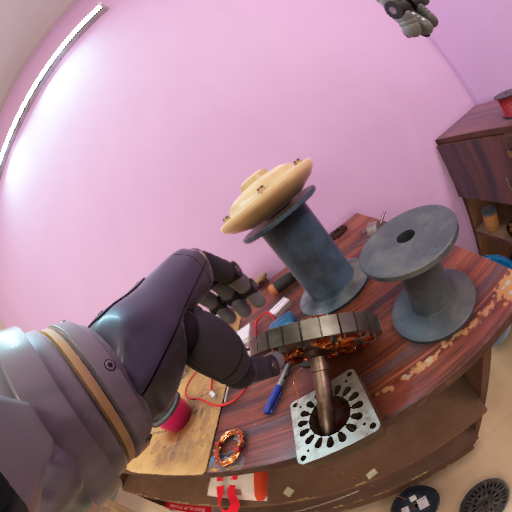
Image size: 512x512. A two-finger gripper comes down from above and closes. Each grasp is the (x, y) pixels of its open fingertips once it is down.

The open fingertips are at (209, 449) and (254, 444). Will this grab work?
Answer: Yes

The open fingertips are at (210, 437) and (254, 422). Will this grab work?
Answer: No

